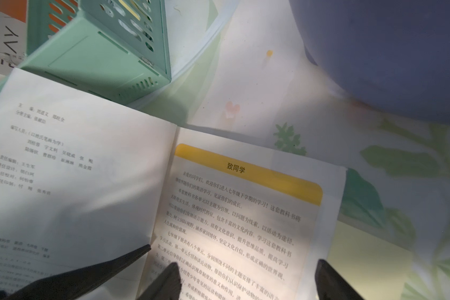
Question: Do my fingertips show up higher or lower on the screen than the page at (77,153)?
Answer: In the photo, the fingertips appear lower than the page at (77,153).

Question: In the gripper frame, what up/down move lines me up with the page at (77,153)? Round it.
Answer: Move the gripper 0.03 meters up.

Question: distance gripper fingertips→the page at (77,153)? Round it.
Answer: Estimated at 0.16 meters.

